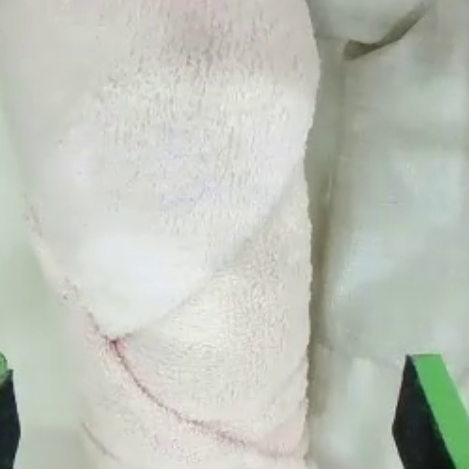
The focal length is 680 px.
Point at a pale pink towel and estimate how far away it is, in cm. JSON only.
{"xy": [155, 63], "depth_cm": 13.4}
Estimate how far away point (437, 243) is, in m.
0.22
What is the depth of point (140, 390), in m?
0.17
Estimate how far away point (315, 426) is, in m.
0.28
